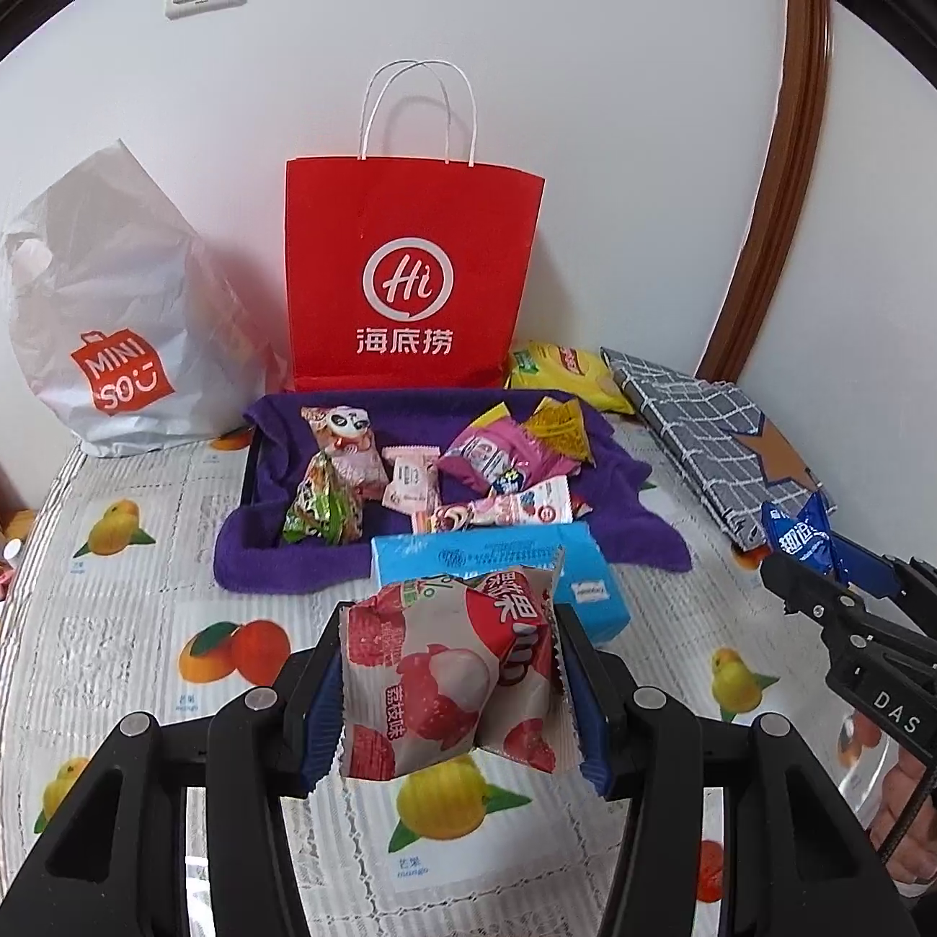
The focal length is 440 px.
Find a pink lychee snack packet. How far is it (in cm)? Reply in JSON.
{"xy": [411, 492], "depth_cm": 36.7}
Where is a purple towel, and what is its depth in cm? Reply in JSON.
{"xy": [251, 558], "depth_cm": 27.7}
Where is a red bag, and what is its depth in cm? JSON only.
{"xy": [407, 258], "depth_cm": 35.5}
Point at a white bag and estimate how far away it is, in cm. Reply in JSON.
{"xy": [135, 339], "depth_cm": 28.9}
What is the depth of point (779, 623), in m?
0.328
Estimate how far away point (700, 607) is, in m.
0.337
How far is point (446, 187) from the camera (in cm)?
31.1
